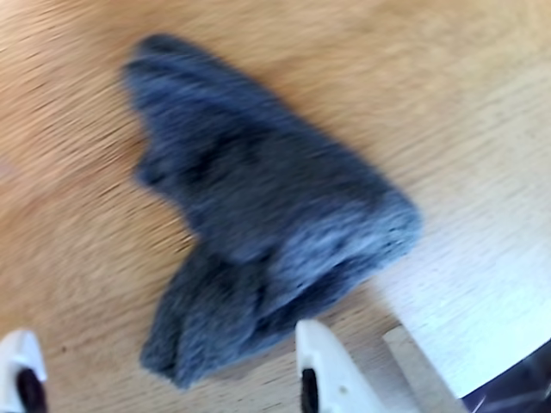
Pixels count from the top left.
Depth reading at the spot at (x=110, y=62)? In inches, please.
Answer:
3.5
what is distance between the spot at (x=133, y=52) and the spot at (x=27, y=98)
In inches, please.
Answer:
2.1
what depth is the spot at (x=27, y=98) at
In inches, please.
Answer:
3.5
